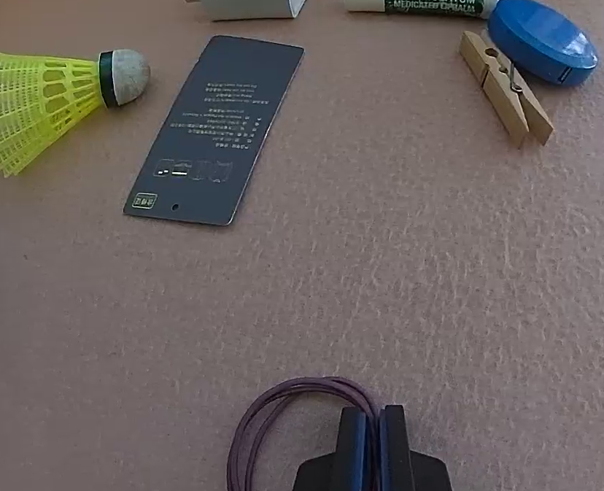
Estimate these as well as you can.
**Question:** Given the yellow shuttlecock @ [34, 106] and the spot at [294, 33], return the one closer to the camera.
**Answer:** yellow shuttlecock @ [34, 106]

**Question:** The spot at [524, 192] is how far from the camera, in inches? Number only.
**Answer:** 5.6

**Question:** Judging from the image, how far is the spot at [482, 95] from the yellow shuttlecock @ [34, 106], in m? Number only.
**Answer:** 0.189

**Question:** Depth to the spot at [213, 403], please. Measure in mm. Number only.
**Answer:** 134

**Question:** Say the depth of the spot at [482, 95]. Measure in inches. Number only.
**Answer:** 6.5

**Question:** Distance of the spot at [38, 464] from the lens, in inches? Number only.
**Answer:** 5.4

